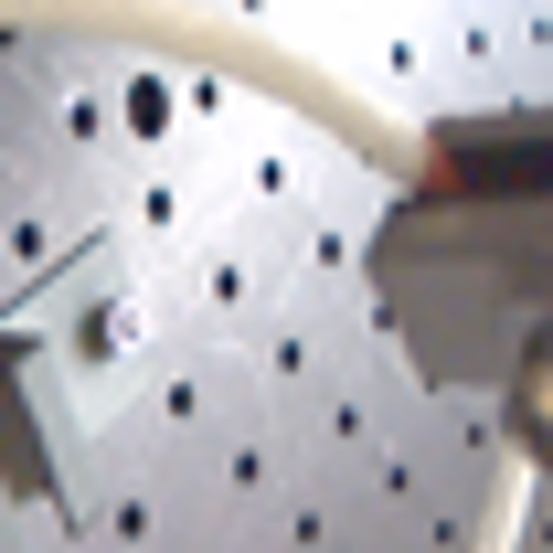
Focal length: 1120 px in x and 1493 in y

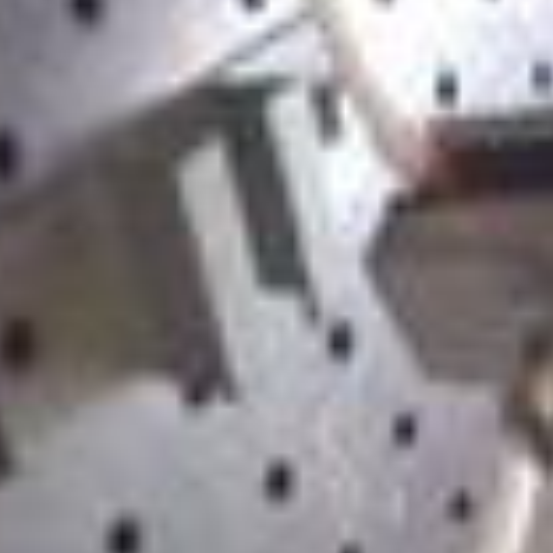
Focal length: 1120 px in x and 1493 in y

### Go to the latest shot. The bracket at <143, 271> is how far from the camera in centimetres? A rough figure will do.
About 18 centimetres.

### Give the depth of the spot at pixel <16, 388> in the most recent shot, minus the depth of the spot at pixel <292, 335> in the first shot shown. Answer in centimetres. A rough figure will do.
-12 centimetres.

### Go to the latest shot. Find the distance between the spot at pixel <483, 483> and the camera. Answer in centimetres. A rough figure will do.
About 25 centimetres.

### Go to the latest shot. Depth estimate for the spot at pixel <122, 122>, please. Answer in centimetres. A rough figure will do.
About 18 centimetres.

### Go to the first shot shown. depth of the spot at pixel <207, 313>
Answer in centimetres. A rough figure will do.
About 27 centimetres.

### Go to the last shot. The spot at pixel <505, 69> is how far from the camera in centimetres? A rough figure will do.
About 25 centimetres.

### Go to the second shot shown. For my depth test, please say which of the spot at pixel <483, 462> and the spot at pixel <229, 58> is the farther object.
The spot at pixel <483, 462>.

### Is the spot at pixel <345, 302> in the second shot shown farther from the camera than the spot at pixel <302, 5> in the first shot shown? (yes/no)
No.

